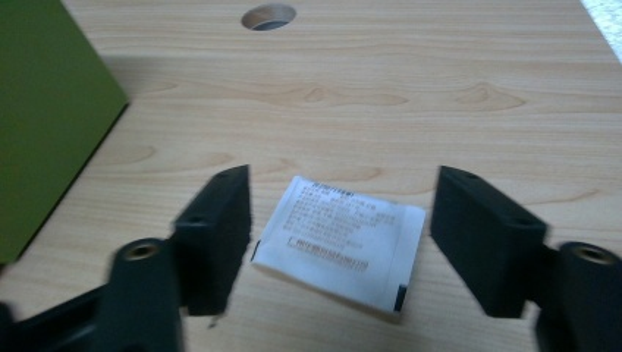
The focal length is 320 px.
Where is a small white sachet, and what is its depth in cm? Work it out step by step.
Position in the image: (341, 238)
Edges: (275, 212), (413, 266)
Apparent span = sqrt((413 - 275)^2 + (266 - 212)^2) = 148 px
Actual span ≈ 6.5 cm
Distance from the camera = focal length * actual span / apparent span = 320 * 6.5 / 148 = 14.1 cm
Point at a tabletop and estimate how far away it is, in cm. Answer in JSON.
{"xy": [454, 94], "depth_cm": 19.4}
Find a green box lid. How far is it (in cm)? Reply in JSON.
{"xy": [44, 110], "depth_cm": 16.2}
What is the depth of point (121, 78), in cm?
24.6
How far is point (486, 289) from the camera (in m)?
0.075
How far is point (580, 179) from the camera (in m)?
0.150
